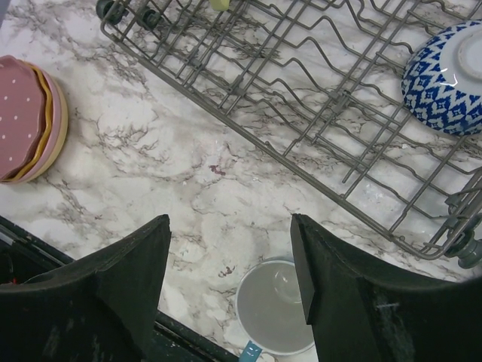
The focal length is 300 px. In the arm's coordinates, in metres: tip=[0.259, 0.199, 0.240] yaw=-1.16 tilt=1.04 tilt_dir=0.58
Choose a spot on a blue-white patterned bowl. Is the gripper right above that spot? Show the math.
Blue-white patterned bowl: at (442, 77)
Going straight down, the gripper lands at: (291, 224)
Gap right in the picture ~ 0.158 m
Gap up in the picture ~ 0.137 m
Picture right, in the arm's axes = (cos(yaw), sin(yaw)) = (cos(-1.16), sin(-1.16)) = (0.399, -0.917)
Picture up, in the arm's axes = (-sin(yaw), cos(yaw)) = (0.917, 0.399)
Move = gap right * picture right + gap up * picture up = 0.158 * (0.399, -0.917) + 0.137 * (0.917, 0.399) = (0.189, -0.090) m
Goal = tip + move = (0.259, 0.199) + (0.189, -0.090) = (0.448, 0.109) m
Distance to move = sqrt(0.189**2 + (-0.090)**2) = 0.209 m
Lined up (within 0.02 m)? 0.209 >= 0.02, so no
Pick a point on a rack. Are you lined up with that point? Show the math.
Rack: at (302, 75)
Going straight down, the gripper lands at: (291, 224)
Gap right in the picture ~ 0.021 m
Gap up in the picture ~ 0.189 m
Picture right, in the arm's axes = (cos(yaw), sin(yaw)) = (cos(-1.16), sin(-1.16)) = (0.399, -0.917)
Picture up, in the arm's axes = (-sin(yaw), cos(yaw)) = (0.917, 0.399)
Move = gap right * picture right + gap up * picture up = 0.021 * (0.399, -0.917) + 0.189 * (0.917, 0.399) = (0.182, 0.056) m
Goal = tip + move = (0.259, 0.199) + (0.182, 0.056) = (0.441, 0.255) m
Distance to move = sqrt(0.182**2 + 0.056**2) = 0.190 m
Lined up (within 0.02 m)? 0.190 >= 0.02, so no
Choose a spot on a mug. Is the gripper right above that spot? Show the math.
Mug: at (269, 314)
Going straight down, the gripper lands at: (291, 224)
Gap right in the picture ~ -0.020 m
Gap up in the picture ~ -0.093 m
Picture right, in the arm's axes = (cos(yaw), sin(yaw)) = (cos(-1.16), sin(-1.16)) = (0.399, -0.917)
Picture up, in the arm's axes = (-sin(yaw), cos(yaw)) = (0.917, 0.399)
Move = gap right * picture right + gap up * picture up = -0.020 * (0.399, -0.917) + (-0.093) * (0.917, 0.399) = (-0.093, -0.019) m
Goal = tip + move = (0.259, 0.199) + (-0.093, -0.019) = (0.166, 0.180) m
Distance to move = sqrt((-0.093)**2 + (-0.019)**2) = 0.095 m
Lined up (within 0.02 m)? 0.095 >= 0.02, so no
